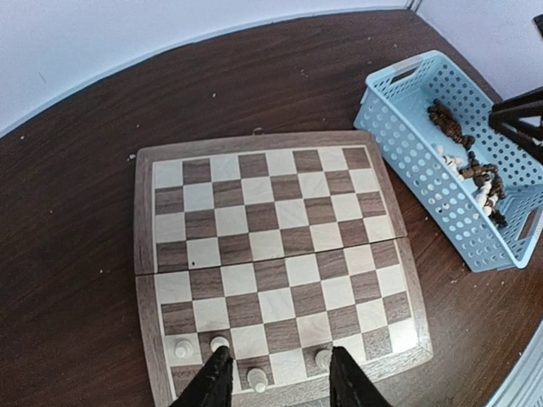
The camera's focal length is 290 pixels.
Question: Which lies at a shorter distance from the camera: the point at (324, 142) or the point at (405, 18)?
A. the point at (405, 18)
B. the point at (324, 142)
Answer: B

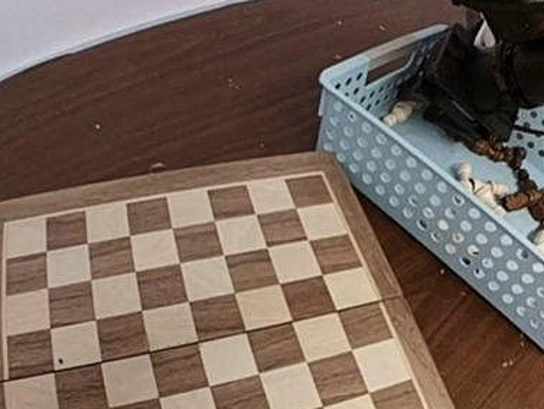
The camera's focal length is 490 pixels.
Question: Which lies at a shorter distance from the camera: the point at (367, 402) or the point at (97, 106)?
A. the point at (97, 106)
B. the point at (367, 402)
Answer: B

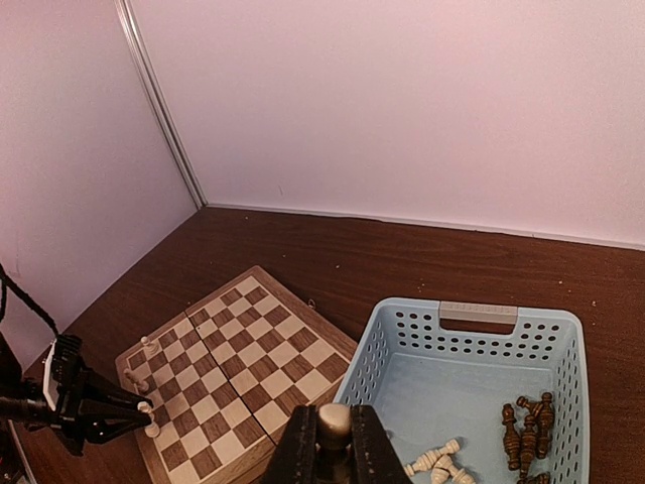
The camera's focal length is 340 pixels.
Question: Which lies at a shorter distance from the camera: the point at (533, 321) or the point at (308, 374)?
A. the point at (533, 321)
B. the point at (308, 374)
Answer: A

